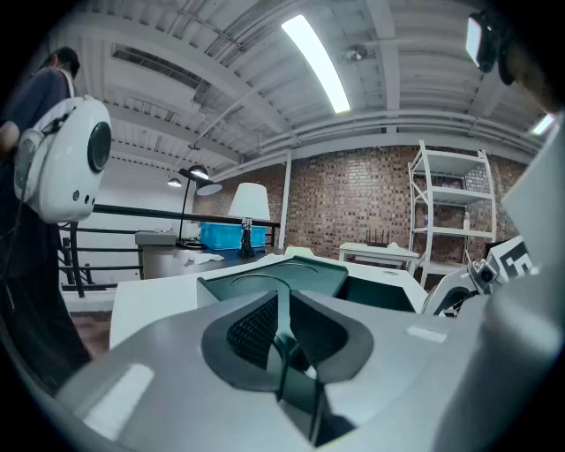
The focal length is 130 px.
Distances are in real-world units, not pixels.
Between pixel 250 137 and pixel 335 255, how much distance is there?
3.015 meters

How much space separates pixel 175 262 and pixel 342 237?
211.9cm

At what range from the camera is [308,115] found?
191.0 cm

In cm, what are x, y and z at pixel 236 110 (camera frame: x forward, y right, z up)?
(190.0, -85.5, 208.4)

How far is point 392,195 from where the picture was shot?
1.653 m

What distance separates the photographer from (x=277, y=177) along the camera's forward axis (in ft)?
9.275

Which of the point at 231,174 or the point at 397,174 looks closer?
the point at 397,174

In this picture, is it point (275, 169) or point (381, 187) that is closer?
point (381, 187)

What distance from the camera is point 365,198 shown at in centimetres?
187.3

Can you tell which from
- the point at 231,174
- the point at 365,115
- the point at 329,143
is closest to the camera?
the point at 365,115

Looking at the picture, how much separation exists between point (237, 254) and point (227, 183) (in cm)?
373.9

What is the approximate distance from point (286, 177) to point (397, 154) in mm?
2064

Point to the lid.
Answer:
(274, 282)

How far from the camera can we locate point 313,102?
5.370 feet

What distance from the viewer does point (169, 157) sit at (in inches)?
127.92

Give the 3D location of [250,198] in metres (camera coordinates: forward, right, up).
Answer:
(0.647, -0.165, 0.136)

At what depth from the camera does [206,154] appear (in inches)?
130.62

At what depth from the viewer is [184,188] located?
4.124 meters
